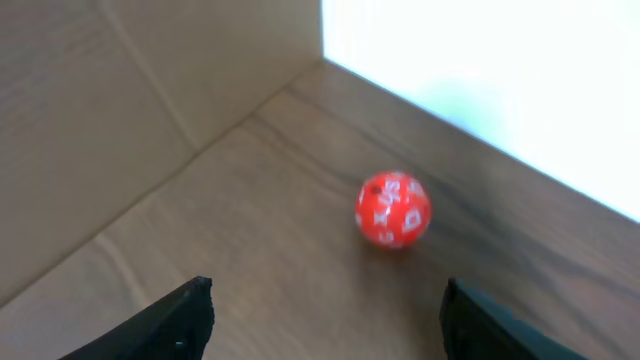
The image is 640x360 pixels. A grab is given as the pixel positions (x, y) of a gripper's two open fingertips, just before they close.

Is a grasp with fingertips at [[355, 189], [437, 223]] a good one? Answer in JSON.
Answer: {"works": true}

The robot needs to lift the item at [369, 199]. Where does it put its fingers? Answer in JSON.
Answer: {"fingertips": [[345, 199], [440, 229]]}

